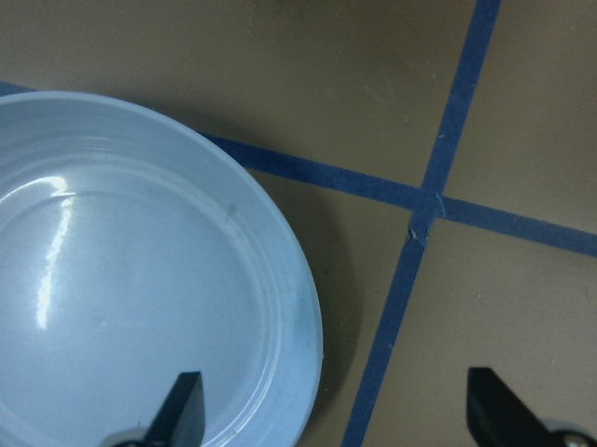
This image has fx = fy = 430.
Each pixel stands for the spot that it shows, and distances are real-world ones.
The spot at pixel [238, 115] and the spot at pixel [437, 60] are three inches apart.
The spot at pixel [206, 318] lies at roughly eight inches from the camera.
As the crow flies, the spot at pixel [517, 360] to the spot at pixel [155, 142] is seven inches.
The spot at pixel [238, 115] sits seven inches from the camera.
